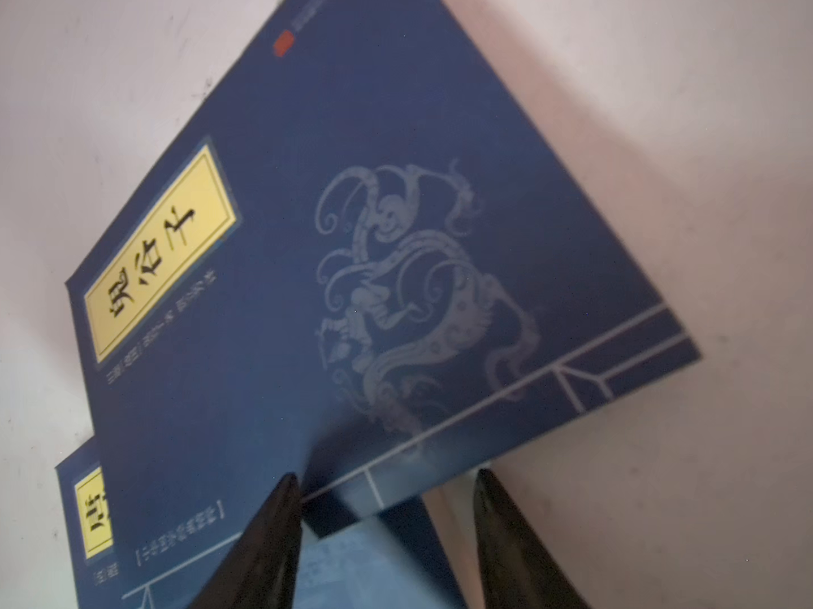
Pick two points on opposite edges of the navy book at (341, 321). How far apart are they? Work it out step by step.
Actual size ~ 14.2 cm
Opposite edges: (224, 77), (423, 490)
Apparent size = sqrt((423 - 224)**2 + (490 - 77)**2) = 458 px
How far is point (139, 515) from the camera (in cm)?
14.4
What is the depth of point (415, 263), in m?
0.10
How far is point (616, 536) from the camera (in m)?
0.08
